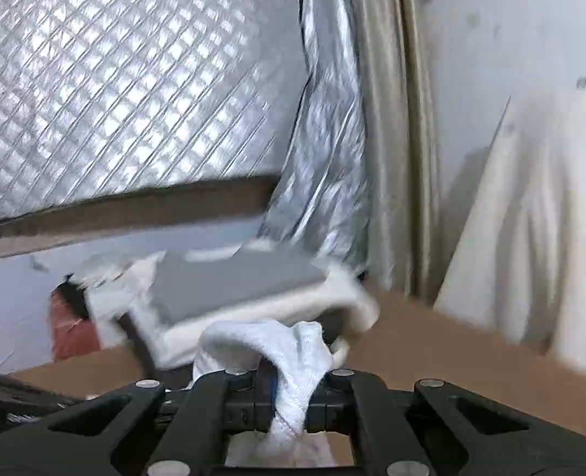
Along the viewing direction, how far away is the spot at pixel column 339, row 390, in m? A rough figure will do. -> Around 0.10 metres.
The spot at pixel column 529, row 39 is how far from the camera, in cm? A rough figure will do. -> Depth: 100 centimetres.
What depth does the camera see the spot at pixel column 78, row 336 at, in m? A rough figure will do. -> It's 0.77 metres away.
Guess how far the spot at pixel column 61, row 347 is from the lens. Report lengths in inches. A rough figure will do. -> It's about 30 inches away.
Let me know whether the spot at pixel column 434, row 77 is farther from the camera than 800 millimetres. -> yes
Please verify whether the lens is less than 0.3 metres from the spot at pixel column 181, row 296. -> no
